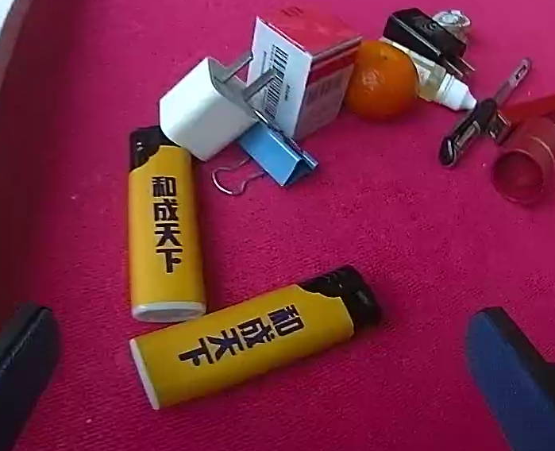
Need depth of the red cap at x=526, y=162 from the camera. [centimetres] 20.9
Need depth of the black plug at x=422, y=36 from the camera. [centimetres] 25.5
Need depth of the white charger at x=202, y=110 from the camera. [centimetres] 17.3
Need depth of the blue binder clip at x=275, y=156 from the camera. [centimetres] 19.0
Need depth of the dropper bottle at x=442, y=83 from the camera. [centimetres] 23.5
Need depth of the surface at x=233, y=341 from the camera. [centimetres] 14.2
